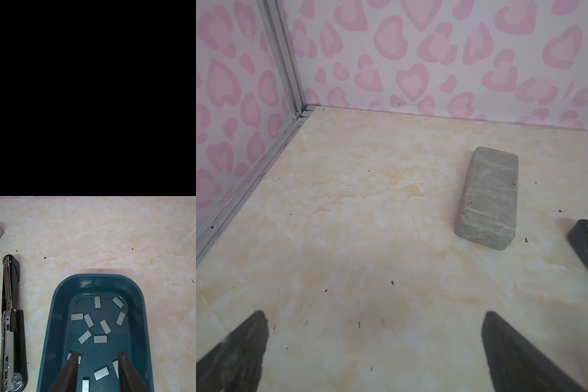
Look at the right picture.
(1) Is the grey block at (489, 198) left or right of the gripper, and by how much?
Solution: 16.4 centimetres right
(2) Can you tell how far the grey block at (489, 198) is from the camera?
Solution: 30.5 centimetres
